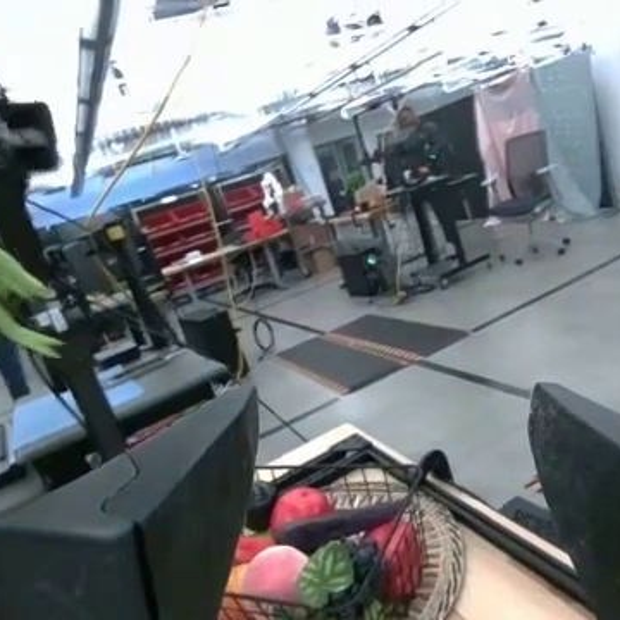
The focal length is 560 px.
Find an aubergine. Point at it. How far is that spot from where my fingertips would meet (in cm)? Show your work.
Where the fingertips would meet: pixel (400, 406), depth ~ 10.9 cm
Aubergine: pixel (305, 534), depth ~ 64.5 cm
Ahead = object depth - fingertip depth = 64.5 - 10.9 = 53.6 cm
Right of the fingertips ~ -5.8 cm
Down from the fingertips ~ 24.0 cm
Total distance = sqrt(ahead**2 + right**2 + down**2) = sqrt(53.6**2 + (-5.8)**2 + 24.0**2) = 59.0 cm
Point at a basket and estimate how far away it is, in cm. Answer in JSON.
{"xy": [359, 484], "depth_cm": 91.2}
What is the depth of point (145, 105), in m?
5.43
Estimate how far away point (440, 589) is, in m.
0.65
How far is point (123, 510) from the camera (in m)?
0.06
